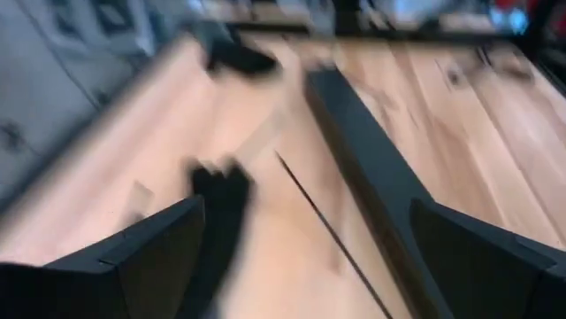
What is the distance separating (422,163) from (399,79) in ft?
0.685

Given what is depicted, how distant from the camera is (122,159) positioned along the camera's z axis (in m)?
0.355

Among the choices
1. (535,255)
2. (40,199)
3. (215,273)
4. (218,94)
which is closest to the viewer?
(535,255)

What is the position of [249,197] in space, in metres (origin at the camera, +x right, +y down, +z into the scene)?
(-0.039, 0.038, 0.315)

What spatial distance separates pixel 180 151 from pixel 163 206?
0.280ft

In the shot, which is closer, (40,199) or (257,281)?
(257,281)

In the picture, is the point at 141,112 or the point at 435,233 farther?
the point at 141,112

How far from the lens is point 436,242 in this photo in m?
0.090

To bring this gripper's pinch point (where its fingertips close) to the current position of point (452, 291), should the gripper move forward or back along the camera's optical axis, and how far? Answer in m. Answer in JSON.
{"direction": "back", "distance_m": 0.026}

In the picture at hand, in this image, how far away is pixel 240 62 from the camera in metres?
0.538

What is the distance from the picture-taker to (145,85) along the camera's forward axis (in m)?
0.478

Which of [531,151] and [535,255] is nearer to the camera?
[535,255]

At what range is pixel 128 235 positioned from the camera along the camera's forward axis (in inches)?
2.80

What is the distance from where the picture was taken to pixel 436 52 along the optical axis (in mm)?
569

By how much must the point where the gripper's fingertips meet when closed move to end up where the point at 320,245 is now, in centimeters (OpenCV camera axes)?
(2.4, 6.0, 16.6)

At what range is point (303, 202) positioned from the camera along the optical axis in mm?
311

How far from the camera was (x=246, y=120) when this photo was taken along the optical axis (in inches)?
16.18

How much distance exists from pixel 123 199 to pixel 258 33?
0.488m

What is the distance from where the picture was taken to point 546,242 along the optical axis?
276 mm

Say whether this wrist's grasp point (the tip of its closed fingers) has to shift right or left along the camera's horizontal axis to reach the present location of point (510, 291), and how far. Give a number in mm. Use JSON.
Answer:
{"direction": "right", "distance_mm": 42}

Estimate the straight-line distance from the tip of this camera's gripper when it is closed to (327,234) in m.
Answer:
0.185

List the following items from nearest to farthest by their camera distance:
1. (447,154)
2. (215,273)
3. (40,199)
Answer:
(215,273) → (40,199) → (447,154)

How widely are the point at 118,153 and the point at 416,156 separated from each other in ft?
1.233

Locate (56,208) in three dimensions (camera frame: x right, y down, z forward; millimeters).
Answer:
(-245, 49, 302)

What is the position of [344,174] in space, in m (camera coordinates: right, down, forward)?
(0.070, 0.014, 0.338)

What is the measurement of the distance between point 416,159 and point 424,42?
38.6 cm

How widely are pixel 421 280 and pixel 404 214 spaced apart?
0.060 meters
